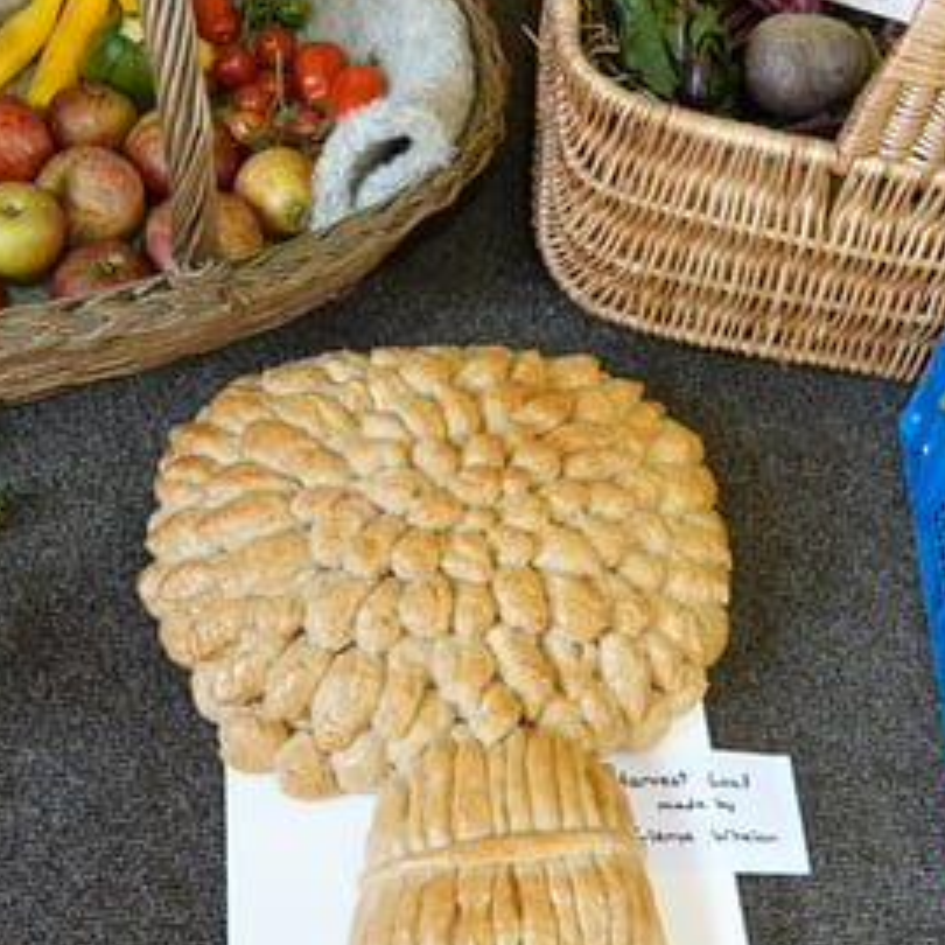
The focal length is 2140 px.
the sign text reading harvest loaf near 715,810 range from camera: 971 mm
farthest of point 463,565 and point 855,523: Point 855,523
point 939,733 ↔ the sign text reading harvest loaf near 715,810 distance: 125 mm
point 939,733 camera distance: 1026 mm
point 635,575 observed depth: 966 mm
